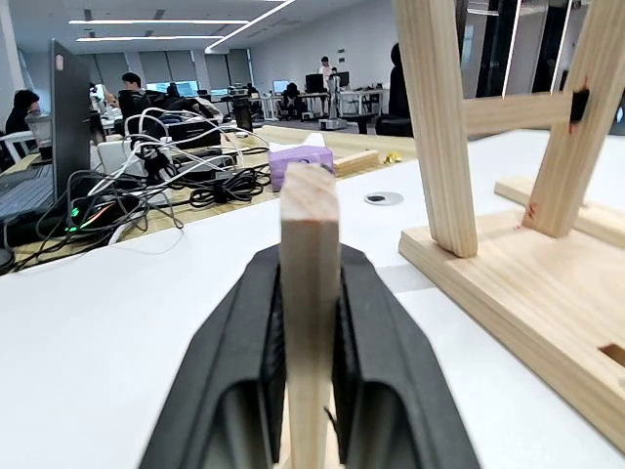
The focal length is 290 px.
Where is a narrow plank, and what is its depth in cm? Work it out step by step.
Pixel: (309, 205)
Edges: (284, 316), (334, 316)
Size in pixels = 334 − 284 = 50 px
Real size ≈ 1.1 cm
Depth = focal length × real size / size in pixels = 290 × 1.1 / 50 = 6.4 cm
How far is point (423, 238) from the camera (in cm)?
29.7
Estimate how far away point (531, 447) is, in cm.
14.8
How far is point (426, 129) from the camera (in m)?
0.22
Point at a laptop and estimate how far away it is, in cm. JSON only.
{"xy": [29, 192], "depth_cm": 61.8}
